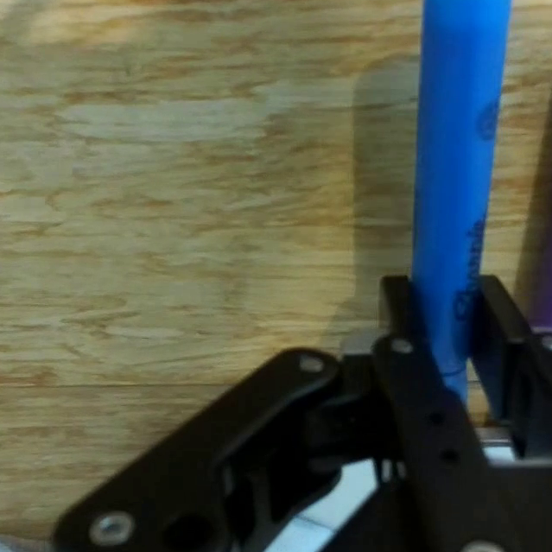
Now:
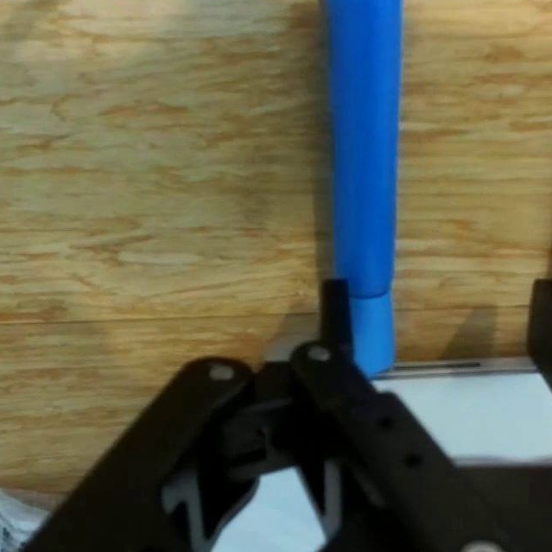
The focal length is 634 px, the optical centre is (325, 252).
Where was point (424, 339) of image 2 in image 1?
hidden
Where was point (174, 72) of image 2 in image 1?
[160, 170]
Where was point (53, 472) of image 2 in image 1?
[40, 518]
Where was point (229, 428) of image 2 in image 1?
on the gripper
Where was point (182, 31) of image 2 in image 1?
[168, 135]
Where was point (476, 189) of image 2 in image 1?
hidden
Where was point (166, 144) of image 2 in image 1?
[151, 233]
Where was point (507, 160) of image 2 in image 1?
hidden
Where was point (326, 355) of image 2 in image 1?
on the gripper
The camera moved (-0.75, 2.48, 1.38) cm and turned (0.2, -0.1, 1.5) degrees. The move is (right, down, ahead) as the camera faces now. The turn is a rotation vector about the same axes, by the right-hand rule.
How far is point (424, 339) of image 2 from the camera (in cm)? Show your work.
Same point in image 1: hidden, so can't triangulate
Depth by eye: about 19.5 cm
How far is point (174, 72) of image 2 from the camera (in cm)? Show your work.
Same point in image 1: (160, 170)
Lens distortion: small
Corrected for the turn = (160, 170) rotated by (-0.2, 0.1, -1.5) degrees = (159, 177)
Disparity in y = 177 - 72 = 105 px
Pixels from centre = 177 - 252 = -75 px
Depth = (focal length * move down - pixels from centre * move ahead) / disparity = (634 * 2.48 - (-75) * 1.38) / 105 = (1572.32 - (-103.5)) / 105 = 1675.82 / 105 = 16.0 cm
